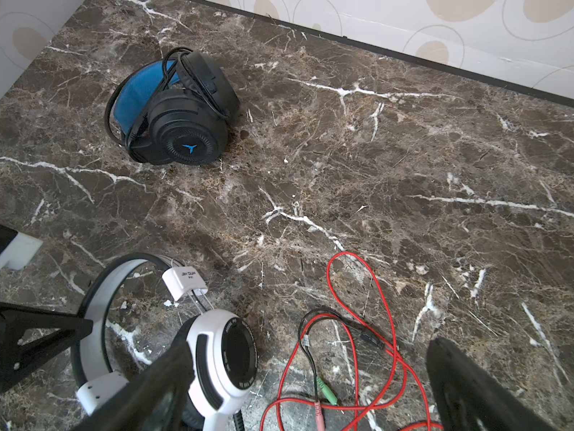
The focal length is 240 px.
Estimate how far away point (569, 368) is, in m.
0.28
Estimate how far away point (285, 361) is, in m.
0.30
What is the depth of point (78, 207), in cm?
38.3
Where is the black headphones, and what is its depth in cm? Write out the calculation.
Location: (178, 130)
Edge pixels: (125, 148), (227, 80)
Apparent span = sqrt((227 - 125)^2 + (148 - 80)^2) = 123 px
Real span: about 16.5 cm
Distance = focal length * real span / apparent span = 240 * 16.5 / 123 = 32.2 cm
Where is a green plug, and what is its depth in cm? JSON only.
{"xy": [322, 386], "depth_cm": 28.6}
